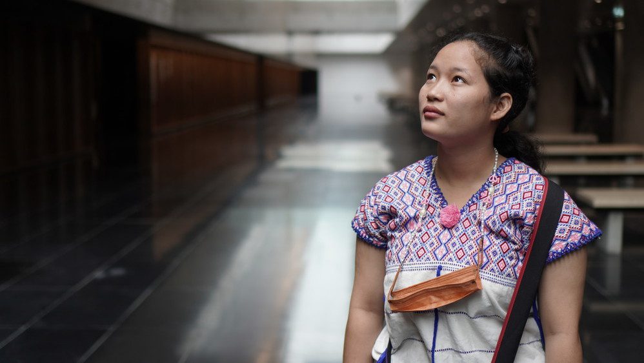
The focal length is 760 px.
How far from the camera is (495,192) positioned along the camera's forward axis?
1596 millimetres

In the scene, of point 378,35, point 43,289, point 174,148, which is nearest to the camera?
point 43,289

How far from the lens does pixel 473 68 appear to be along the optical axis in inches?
62.7

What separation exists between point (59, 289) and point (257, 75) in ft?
106

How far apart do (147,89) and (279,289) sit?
15293mm

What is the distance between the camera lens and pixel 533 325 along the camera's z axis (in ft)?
5.31

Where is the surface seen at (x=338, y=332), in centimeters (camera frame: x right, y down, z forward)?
(10, 89, 453)

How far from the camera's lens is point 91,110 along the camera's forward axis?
50.5 ft

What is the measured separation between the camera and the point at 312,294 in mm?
5363

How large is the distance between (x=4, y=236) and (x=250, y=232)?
2.33m

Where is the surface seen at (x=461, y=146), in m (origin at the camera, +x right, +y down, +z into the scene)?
(0.30, -0.07, 1.64)

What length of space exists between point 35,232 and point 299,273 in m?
3.09

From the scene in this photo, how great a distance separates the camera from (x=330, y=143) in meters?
18.7

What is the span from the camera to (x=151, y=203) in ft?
30.9

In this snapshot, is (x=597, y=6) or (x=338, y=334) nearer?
(x=338, y=334)

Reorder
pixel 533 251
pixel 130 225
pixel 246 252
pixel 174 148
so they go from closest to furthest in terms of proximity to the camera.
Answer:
pixel 533 251
pixel 246 252
pixel 130 225
pixel 174 148

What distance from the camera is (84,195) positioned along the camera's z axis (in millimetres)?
9977

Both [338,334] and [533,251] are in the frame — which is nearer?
[533,251]

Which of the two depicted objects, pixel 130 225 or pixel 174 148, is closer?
pixel 130 225

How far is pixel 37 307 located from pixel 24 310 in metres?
0.09

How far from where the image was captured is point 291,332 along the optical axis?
453cm

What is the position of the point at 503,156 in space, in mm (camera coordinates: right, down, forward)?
(409, -56, 1726)

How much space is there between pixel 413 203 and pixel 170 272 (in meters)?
4.66
